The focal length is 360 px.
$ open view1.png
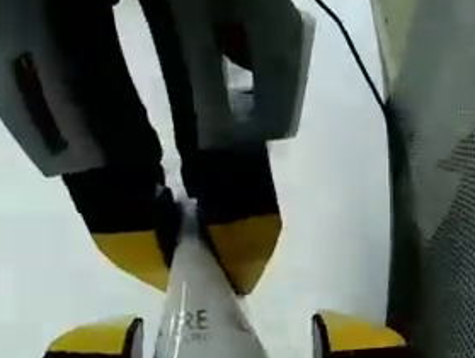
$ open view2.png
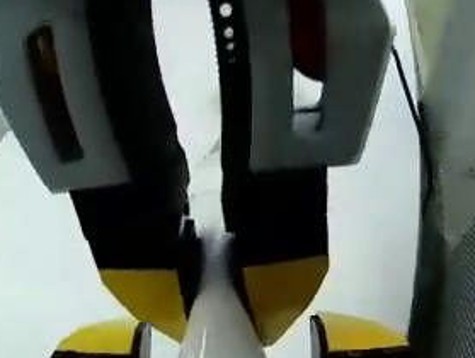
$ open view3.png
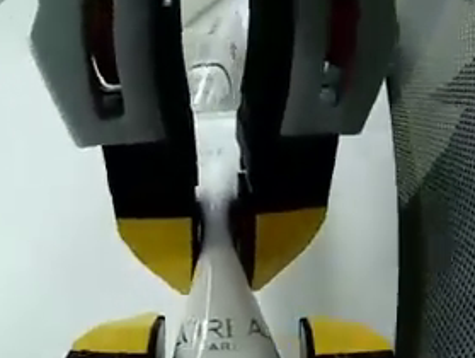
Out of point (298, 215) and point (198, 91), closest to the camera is point (298, 215).
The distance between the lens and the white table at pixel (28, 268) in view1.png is 39 centimetres.
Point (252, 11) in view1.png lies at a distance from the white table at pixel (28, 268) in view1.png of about 45 centimetres.
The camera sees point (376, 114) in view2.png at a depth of 30 centimetres.
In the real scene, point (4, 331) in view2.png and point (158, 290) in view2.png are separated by 43 centimetres, point to point.
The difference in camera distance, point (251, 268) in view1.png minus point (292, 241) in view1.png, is -15 centimetres.
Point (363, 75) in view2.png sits 6 centimetres from the camera.
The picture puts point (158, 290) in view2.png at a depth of 9 centimetres.
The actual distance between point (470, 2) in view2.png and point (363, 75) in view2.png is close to 22 centimetres.
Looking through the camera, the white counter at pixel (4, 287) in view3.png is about 23 centimetres away.
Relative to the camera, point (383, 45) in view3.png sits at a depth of 7 centimetres.
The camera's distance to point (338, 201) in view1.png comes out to 26 centimetres.
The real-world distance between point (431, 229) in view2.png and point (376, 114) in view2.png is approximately 13 centimetres.
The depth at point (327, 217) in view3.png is 19 centimetres.
